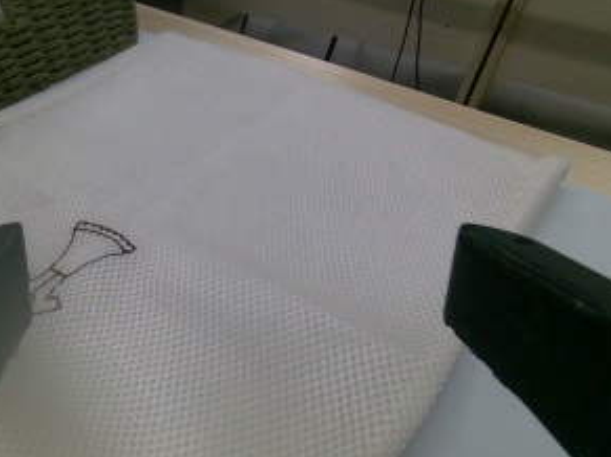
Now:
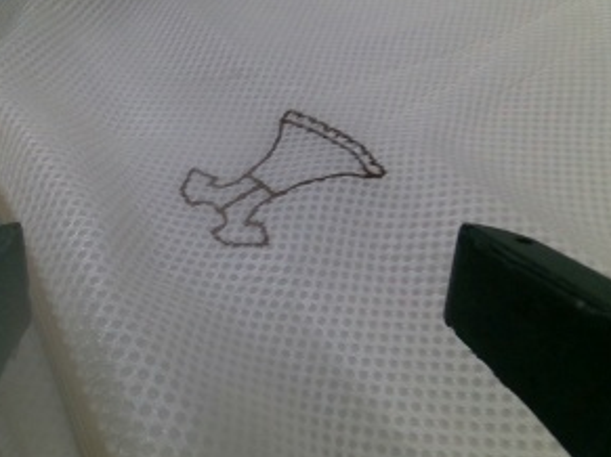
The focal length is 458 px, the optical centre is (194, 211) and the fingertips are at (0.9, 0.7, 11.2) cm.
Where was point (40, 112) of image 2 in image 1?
out of view
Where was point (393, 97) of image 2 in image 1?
[145, 200]
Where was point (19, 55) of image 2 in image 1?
out of view
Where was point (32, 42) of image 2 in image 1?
out of view
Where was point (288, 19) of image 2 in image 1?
[79, 160]
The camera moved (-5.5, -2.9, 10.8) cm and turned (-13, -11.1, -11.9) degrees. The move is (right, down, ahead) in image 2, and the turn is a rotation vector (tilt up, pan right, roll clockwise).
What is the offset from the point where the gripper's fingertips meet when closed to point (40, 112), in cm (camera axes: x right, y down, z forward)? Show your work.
Same point in image 1: out of view, so can't triangulate
Estimated depth: about 21.0 cm
Right of the camera = (x - centre x) * depth / focal length = (40 - 194) * 21.0 / 458 = -7.1 cm
Down from the camera = (y - centre y) * depth / focal length = (112 - 211) * 21.0 / 458 = -4.5 cm
Offset = (right, down, depth) - fingertips = (-7.1, -4.5, 21.0) - (0.9, 0.7, 11.2) = (-8.0, -5.2, 9.8) cm
Between the fingers? no
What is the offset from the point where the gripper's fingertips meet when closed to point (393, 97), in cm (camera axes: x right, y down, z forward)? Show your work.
Same point in image 1: (145, 200)
Lens distortion: small
Without the rotation = (145, 200) rotated by (13, 11.1, 11.9) degrees = (248, 93)
Parallax in x = 248 - 393 = -145 px
Pixels from centre = 248 - 194 = 54 px
Depth = (focal length * move right - pixels from centre * move ahead) / parallax = (458 * (-5.5) - 54 * 10.8) / (-145) = (-2519 - 583.2) / (-145) = -3102.2 / (-145) = 21.4 cm
Right of the camera = (x - centre x) * depth / focal length = (393 - 194) * 21.4 / 458 = 9.3 cm
Down from the camera = (y - centre y) * depth / focal length = (97 - 211) * 21.4 / 458 = -5.3 cm
Offset = (right, down, depth) - fingertips = (9.3, -5.3, 21.4) - (0.9, 0.7, 11.2) = (8.4, -6.0, 10.2) cm
Between the fingers? no
